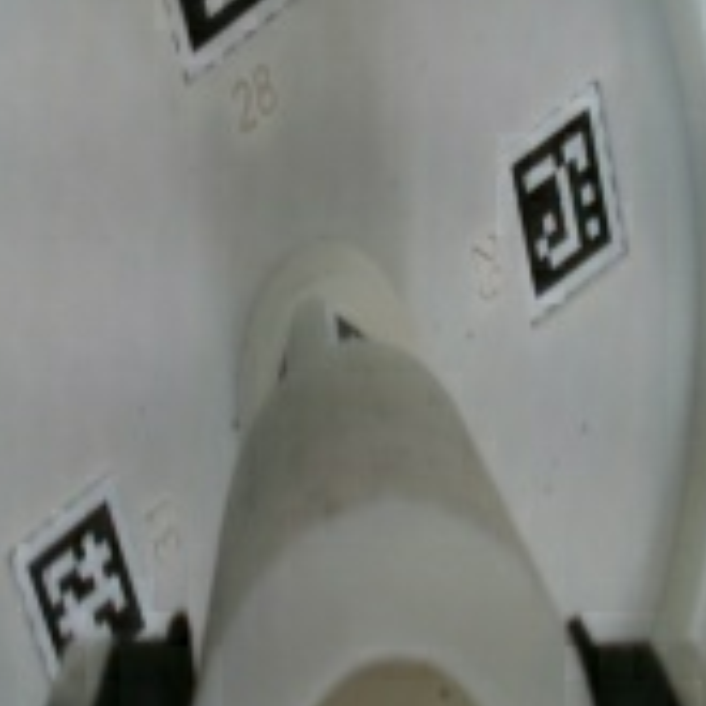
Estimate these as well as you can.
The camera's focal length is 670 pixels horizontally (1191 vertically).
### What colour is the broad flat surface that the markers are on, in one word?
White

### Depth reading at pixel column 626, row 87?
16.3 cm.

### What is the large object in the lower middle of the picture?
It is a pale, rounded, post-like piece that looks like a leg.

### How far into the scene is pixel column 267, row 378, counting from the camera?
14.7 cm.

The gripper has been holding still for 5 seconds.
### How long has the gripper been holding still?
5 seconds

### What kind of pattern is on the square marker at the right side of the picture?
It has a blocky black and white pattern with a white border.

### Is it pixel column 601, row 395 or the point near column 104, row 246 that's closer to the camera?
The point near column 104, row 246.

